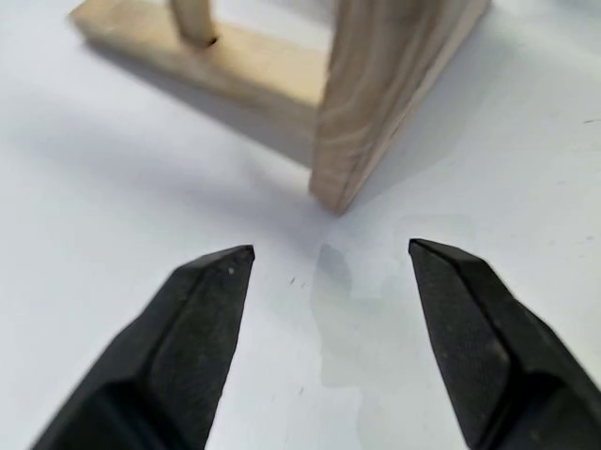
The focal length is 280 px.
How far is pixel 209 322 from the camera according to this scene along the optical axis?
0.224ft

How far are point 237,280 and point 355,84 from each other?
7.4 centimetres

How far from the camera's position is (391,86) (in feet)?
0.301

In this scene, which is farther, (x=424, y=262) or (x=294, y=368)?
(x=294, y=368)

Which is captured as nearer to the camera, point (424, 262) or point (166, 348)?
point (166, 348)

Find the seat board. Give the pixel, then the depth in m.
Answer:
(376, 94), 0.094 m

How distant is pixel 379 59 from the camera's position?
8.1cm

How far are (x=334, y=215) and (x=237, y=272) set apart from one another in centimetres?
8.9

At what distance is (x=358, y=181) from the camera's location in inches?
5.58

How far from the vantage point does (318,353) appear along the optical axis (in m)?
0.138

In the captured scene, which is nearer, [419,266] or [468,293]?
[468,293]

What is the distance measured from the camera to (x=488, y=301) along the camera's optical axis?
0.061 metres

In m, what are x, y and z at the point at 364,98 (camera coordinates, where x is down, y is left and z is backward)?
(-0.048, -0.018, -0.097)

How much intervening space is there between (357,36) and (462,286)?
71 mm

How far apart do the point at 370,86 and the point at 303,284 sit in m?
0.097

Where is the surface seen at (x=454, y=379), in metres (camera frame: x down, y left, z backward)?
(0.034, -0.035, -0.070)

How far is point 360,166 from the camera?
0.429 ft

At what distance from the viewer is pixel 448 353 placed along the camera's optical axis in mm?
73
